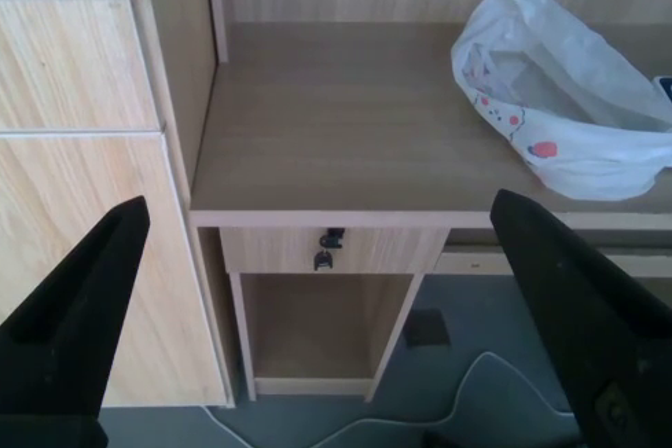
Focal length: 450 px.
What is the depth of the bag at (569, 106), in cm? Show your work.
Physical size ~ 34.4 cm
Opposite edges: (472, 13), (652, 184)
Apparent size = sqrt((652 - 472)**2 + (184 - 13)**2) = 248 px
Distance = focal length * physical size / apparent size = 450 * 34.4 / 248 = 62.4 cm
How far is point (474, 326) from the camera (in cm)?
119.3
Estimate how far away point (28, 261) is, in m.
0.601
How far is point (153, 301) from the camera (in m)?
0.679
